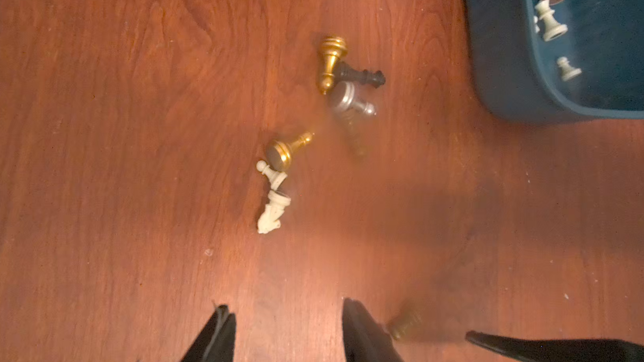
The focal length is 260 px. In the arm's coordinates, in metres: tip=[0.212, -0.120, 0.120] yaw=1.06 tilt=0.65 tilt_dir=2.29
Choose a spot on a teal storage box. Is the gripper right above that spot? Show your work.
Teal storage box: pixel (492, 41)
Where the gripper would land: (257, 248)
Error right in the picture ≈ 0.210 m
Error up in the picture ≈ 0.169 m
Picture right, in the arm's axes = (cos(yaw), sin(yaw)) = (cos(1.06), sin(1.06)) = (0.489, 0.872)
Picture up, in the arm's axes = (-sin(yaw), cos(yaw)) = (-0.872, 0.489)
Move = error right × picture right + error up × picture up = 0.210 × (0.489, 0.872) + 0.169 × (-0.872, 0.489) = (-0.045, 0.266) m
New position = tip + move = (0.212, -0.120) + (-0.045, 0.266) = (0.167, 0.146) m
Length of the move = √((-0.045)² + 0.266²) = 0.270 m
Lined up (within 0.02 m)? 0.270 ≥ 0.02, so no
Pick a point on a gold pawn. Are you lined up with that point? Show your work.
Gold pawn: pixel (330, 61)
Where the gripper would land: (257, 248)
Error right in the picture ≈ 0.059 m
Error up in the picture ≈ 0.145 m
Picture right, in the arm's axes = (cos(yaw), sin(yaw)) = (cos(1.06), sin(1.06)) = (0.489, 0.872)
Picture up, in the arm's axes = (-sin(yaw), cos(yaw)) = (-0.872, 0.489)
Move = error right × picture right + error up × picture up = 0.059 × (0.489, 0.872) + 0.145 × (-0.872, 0.489) = (-0.098, 0.122) m
New position = tip + move = (0.212, -0.120) + (-0.098, 0.122) = (0.114, 0.002) m
Length of the move = √((-0.098)² + 0.122²) = 0.156 m
Lined up (within 0.02 m)? 0.156 ≥ 0.02, so no
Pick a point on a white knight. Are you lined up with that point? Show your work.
White knight: pixel (272, 213)
Where the gripper would land: (257, 248)
Error right in the picture ≈ 0.010 m
Error up in the picture ≈ 0.026 m
Picture right, in the arm's axes = (cos(yaw), sin(yaw)) = (cos(1.06), sin(1.06)) = (0.489, 0.872)
Picture up, in the arm's axes = (-sin(yaw), cos(yaw)) = (-0.872, 0.489)
Move = error right × picture right + error up × picture up = 0.010 × (0.489, 0.872) + 0.026 × (-0.872, 0.489) = (-0.018, 0.021) m
New position = tip + move = (0.212, -0.120) + (-0.018, 0.021) = (0.194, -0.099) m
Length of the move = √((-0.018)² + 0.021²) = 0.028 m
Lined up (within 0.02 m)? 0.028 ≥ 0.02, so no
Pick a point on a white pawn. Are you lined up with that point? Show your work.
White pawn: pixel (270, 171)
Where the gripper would land: (257, 248)
Error right in the picture ≈ 0.008 m
Error up in the picture ≈ 0.055 m
Picture right, in the arm's axes = (cos(yaw), sin(yaw)) = (cos(1.06), sin(1.06)) = (0.489, 0.872)
Picture up, in the arm's axes = (-sin(yaw), cos(yaw)) = (-0.872, 0.489)
Move = error right × picture right + error up × picture up = 0.008 × (0.489, 0.872) + 0.055 × (-0.872, 0.489) = (-0.044, 0.034) m
New position = tip + move = (0.212, -0.120) + (-0.044, 0.034) = (0.168, -0.086) m
Length of the move = √((-0.044)² + 0.034²) = 0.056 m
Lined up (within 0.02 m)? 0.056 ≥ 0.02, so no
